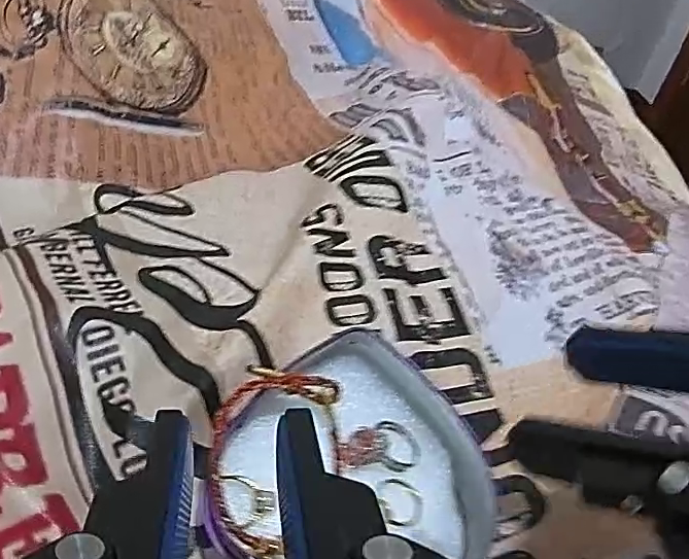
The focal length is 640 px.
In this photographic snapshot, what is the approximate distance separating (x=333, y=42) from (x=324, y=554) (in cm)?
59.8

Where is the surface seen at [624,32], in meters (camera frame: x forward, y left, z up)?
(1.918, -0.995, 0.829)

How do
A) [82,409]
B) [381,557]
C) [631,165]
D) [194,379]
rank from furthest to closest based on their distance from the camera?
[631,165]
[194,379]
[82,409]
[381,557]

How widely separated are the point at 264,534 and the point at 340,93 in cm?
42.2

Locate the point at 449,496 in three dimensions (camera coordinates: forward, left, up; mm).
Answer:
(218, -40, -78)

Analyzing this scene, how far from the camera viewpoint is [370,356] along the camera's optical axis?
0.24 m

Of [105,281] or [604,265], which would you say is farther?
[604,265]

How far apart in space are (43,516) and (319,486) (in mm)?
124

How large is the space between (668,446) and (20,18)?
1.475ft

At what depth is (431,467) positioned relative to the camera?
0.22 meters

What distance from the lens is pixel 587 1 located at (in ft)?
5.74

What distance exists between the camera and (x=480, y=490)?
0.711 feet

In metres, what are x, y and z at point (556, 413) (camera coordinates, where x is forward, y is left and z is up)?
(0.274, -0.098, -0.060)

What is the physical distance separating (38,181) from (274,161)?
0.549ft

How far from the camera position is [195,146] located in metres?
0.44

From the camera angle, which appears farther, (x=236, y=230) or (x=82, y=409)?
(x=236, y=230)

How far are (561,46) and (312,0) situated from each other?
0.29 m

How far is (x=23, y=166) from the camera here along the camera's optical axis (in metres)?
0.36

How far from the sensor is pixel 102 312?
0.779ft

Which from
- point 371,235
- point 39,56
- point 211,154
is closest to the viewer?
point 371,235

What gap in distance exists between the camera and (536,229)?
35.9 cm

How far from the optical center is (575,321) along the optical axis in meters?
0.31
